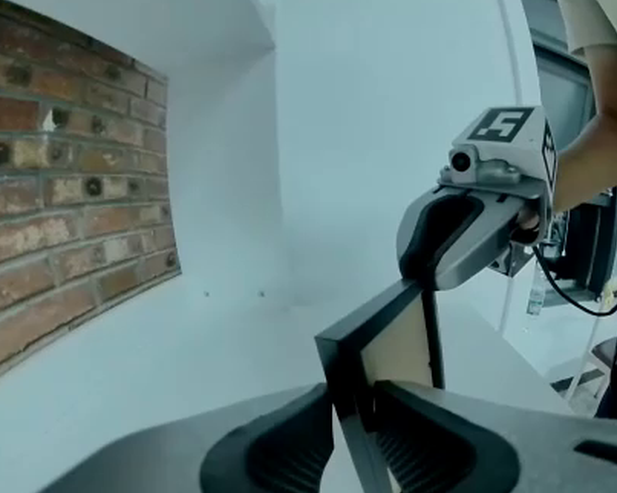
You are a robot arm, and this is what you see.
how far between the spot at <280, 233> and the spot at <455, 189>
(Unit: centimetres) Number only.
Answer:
32.0
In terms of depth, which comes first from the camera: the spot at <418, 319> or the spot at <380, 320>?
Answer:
spot at <380, 320>
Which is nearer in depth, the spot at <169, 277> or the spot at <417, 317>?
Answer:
spot at <417, 317>
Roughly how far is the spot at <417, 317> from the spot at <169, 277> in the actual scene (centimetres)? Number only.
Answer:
59.9
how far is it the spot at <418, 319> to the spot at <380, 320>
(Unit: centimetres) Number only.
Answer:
4.2
